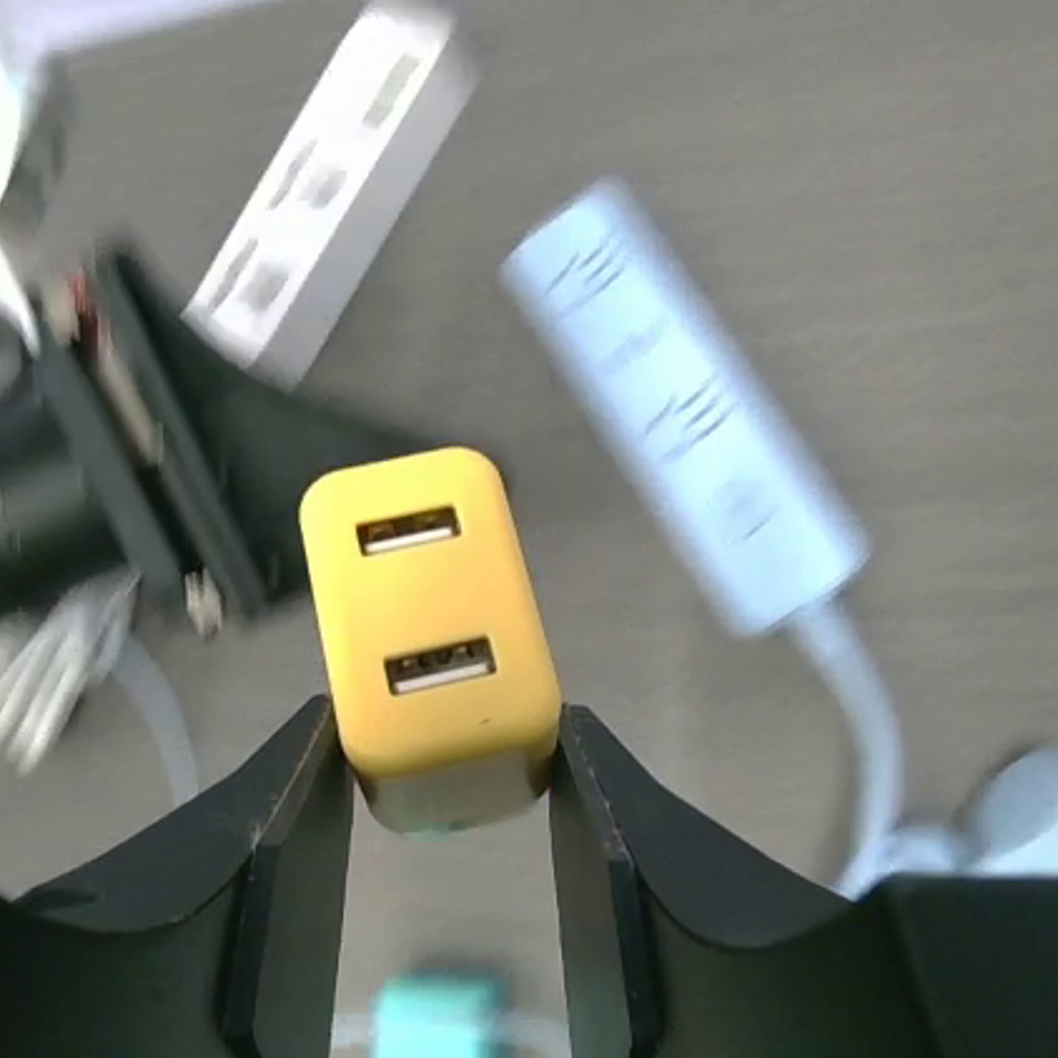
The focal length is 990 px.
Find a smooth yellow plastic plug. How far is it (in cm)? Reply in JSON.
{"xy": [427, 640], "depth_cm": 11.3}
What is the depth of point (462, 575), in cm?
11.6
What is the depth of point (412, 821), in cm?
12.6
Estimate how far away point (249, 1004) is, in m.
0.078
